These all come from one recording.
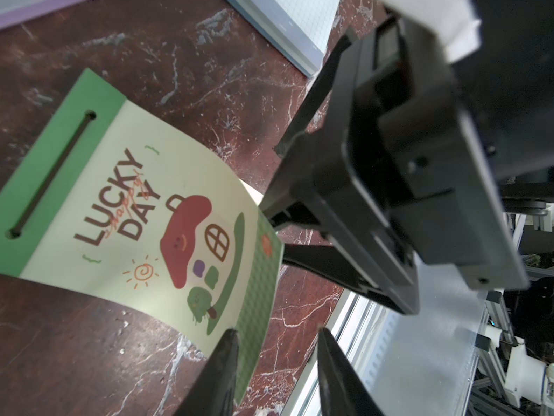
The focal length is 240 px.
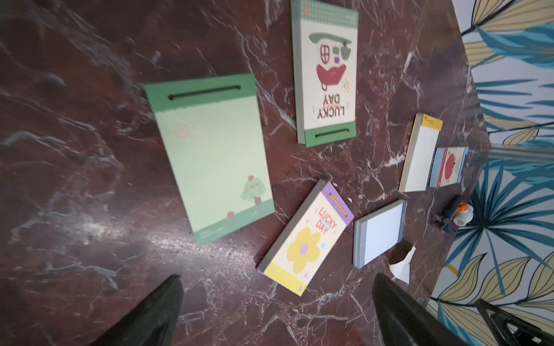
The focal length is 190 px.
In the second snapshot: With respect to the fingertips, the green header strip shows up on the left side of the frame.
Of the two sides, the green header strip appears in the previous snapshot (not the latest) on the left.
